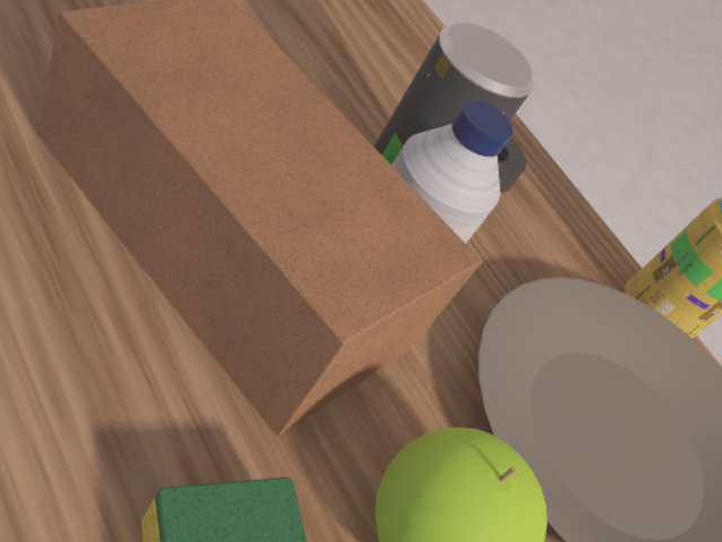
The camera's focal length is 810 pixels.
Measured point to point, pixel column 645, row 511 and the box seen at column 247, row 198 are 29.5 cm apart.
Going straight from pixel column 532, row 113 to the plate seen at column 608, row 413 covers 180.2 cm.
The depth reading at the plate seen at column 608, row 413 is 51.1 cm.
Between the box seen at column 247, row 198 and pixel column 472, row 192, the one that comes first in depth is the box seen at column 247, row 198.
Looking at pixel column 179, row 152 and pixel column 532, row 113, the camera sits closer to pixel column 179, row 152.
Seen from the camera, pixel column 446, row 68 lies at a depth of 47.5 cm.
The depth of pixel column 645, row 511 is 47.1 cm.
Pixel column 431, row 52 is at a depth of 49.0 cm.
